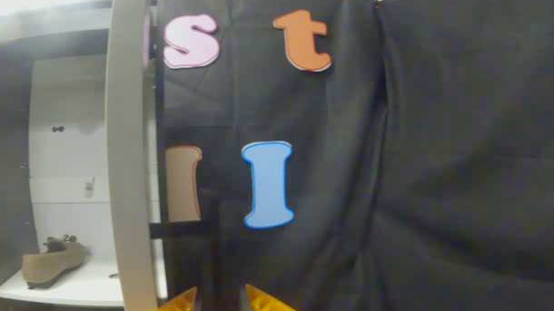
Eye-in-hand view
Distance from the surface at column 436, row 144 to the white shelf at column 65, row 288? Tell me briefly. Around 38.2 inches.
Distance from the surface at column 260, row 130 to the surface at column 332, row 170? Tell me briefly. Around 10.7 inches.
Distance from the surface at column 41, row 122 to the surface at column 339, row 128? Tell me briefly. Around 34.2 inches.
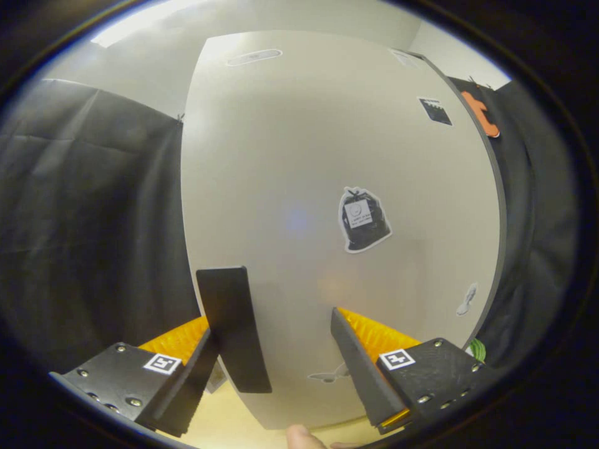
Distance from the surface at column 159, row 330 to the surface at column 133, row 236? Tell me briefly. Around 15.9 inches.
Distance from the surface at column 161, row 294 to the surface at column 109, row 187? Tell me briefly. Around 18.5 inches.
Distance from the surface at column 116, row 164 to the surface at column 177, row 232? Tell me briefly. Around 15.5 inches.
